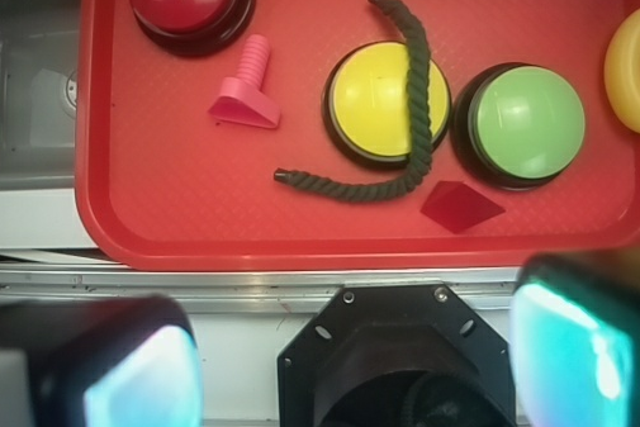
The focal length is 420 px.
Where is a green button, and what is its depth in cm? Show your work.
Position in the image: (529, 122)
Opposite edges: (529, 66), (529, 178)
Span in pixels = 178 − 66 = 112 px
Actual span ≈ 7.1 cm
Distance = focal length × actual span ÷ span in pixels = 420 × 7.1 ÷ 112 = 26.6 cm
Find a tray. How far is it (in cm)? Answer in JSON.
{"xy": [137, 229], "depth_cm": 28.5}
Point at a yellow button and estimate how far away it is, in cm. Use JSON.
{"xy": [388, 98], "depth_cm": 25.4}
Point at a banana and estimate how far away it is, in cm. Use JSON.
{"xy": [636, 72], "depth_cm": 28.6}
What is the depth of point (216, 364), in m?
0.284
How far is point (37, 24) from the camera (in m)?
0.297
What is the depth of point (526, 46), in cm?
30.0
